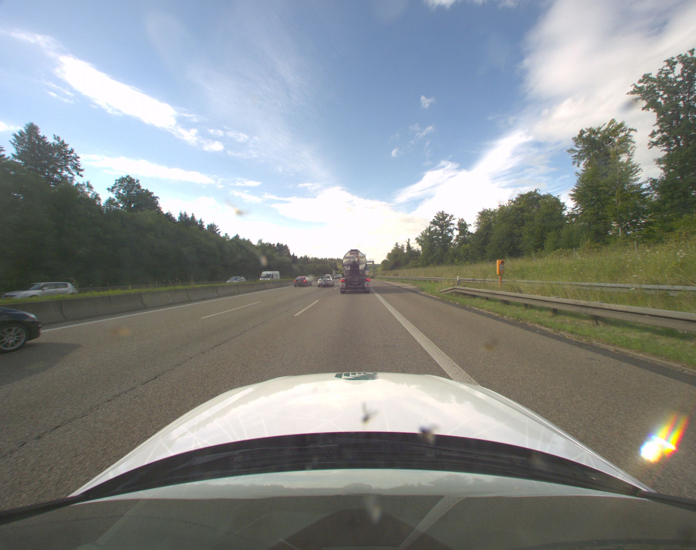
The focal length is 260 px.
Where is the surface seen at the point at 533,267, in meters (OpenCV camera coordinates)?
(13.31, -0.42, 19.13)

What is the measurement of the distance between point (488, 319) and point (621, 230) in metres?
56.3

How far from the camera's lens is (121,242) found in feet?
116

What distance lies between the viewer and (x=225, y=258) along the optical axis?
64.3 meters

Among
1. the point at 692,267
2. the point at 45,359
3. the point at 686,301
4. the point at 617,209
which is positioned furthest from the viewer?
the point at 617,209

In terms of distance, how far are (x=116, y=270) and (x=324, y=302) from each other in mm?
36676

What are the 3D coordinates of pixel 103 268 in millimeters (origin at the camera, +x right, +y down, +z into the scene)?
(-31951, -581, 33329)

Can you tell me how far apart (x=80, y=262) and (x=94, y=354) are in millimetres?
38744

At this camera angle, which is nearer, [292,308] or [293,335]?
[293,335]

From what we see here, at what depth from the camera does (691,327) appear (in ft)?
14.0

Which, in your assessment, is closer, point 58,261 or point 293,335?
point 293,335

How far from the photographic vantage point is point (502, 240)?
6108 cm

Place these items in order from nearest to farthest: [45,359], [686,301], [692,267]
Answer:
[45,359], [686,301], [692,267]

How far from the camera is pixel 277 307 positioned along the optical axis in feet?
42.2

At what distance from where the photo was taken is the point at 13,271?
81.0 feet

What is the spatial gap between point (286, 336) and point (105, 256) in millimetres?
38696

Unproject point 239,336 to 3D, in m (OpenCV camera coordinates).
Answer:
(-2.89, 1.60, 6.66)

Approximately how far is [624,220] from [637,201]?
3.39m

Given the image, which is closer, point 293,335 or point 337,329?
point 293,335

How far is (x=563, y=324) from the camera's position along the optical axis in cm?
665

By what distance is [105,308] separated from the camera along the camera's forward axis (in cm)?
1119

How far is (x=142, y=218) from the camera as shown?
131 ft

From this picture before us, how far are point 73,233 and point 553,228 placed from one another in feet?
207
